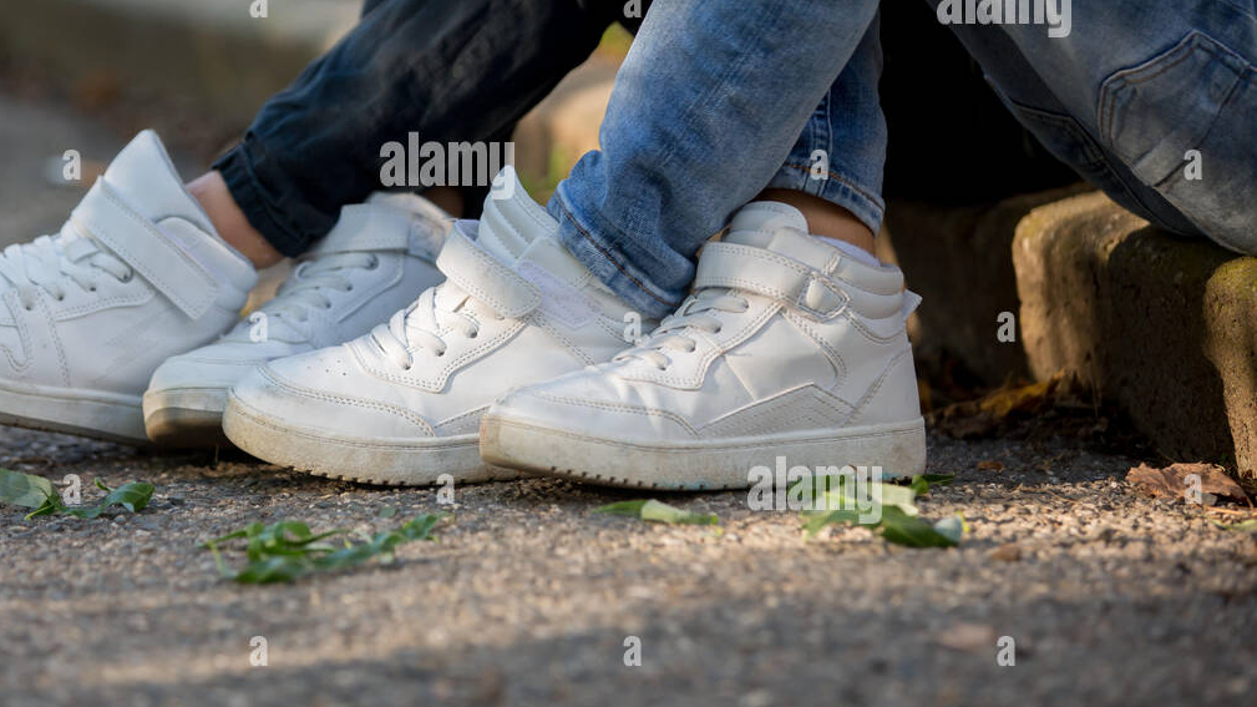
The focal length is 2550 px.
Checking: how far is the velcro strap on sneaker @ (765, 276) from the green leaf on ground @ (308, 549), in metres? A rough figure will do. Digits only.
0.3
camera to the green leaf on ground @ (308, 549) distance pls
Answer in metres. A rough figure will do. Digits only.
1.3
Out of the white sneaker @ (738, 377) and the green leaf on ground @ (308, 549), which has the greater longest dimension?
white sneaker
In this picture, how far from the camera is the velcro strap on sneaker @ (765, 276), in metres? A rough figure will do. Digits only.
1.3
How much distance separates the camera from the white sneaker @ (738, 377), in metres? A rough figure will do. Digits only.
1.3
